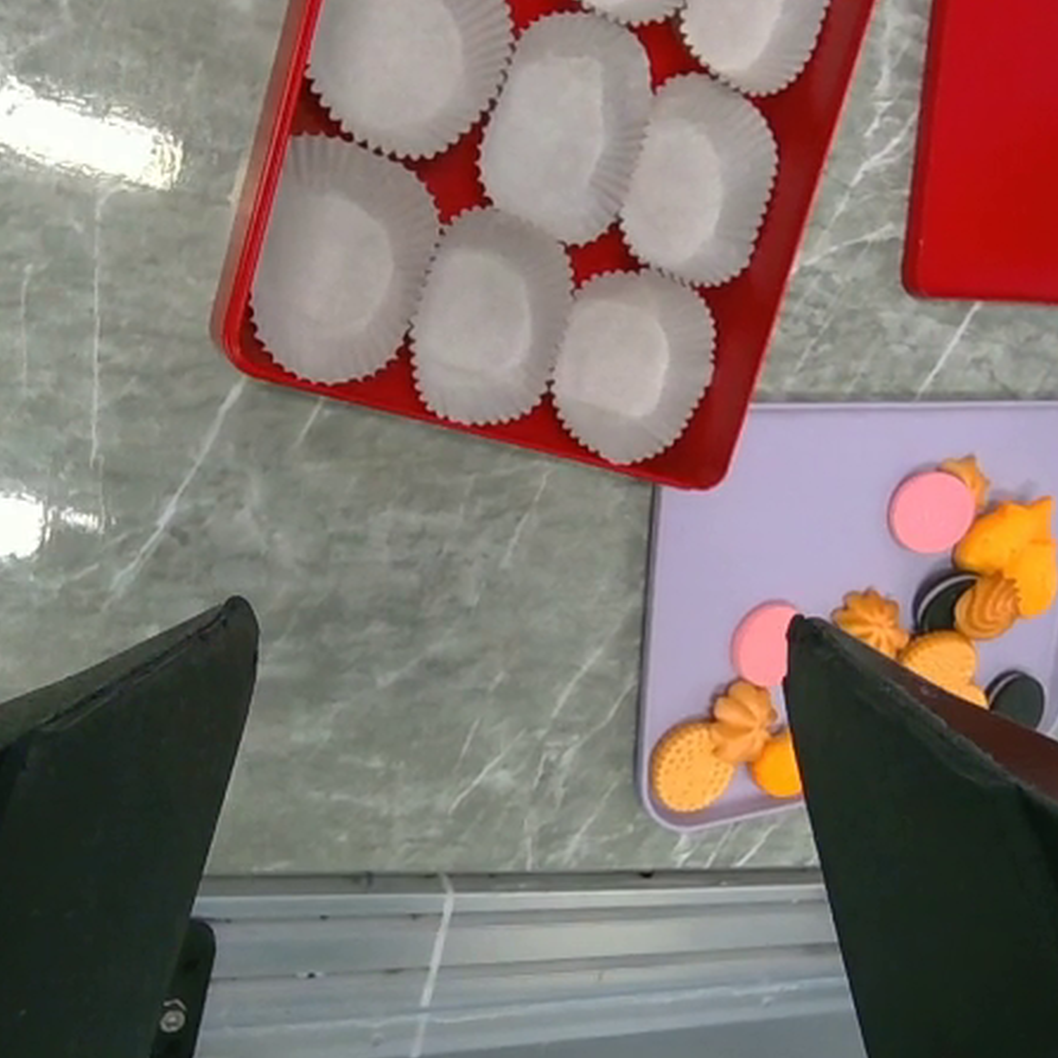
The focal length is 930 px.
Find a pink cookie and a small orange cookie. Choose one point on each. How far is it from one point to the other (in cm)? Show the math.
Pink cookie: pixel (933, 501), depth ≈ 49.3 cm
Small orange cookie: pixel (691, 776), depth ≈ 46.8 cm
Difference across the image ≈ 19.2 cm
Depth difference = 49.3 - 46.8 = 2.5 cm
Total distance = √(difference across the image² + depth difference²) = √(19.2² + 2.5²) = 19.4 cm
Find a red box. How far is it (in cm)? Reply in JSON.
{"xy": [802, 112], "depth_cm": 38.1}
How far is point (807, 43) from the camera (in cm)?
38.4
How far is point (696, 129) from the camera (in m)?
0.397
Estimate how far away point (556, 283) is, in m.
0.371
